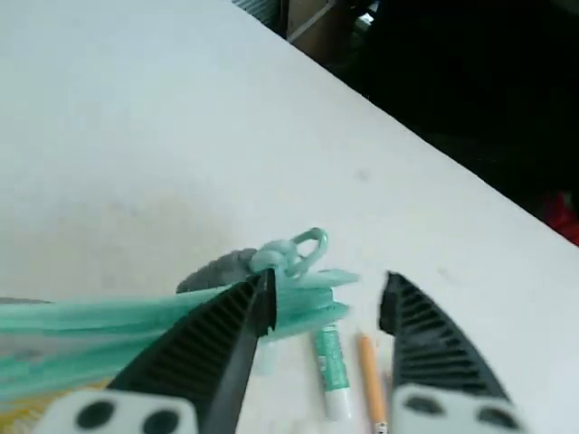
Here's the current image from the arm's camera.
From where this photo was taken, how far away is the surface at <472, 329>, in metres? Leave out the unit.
0.362
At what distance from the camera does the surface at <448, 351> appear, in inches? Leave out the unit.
3.7
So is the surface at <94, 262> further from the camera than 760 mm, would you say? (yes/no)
no
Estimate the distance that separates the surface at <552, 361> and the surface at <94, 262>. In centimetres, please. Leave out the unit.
39.9
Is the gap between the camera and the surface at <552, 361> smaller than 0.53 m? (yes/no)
yes
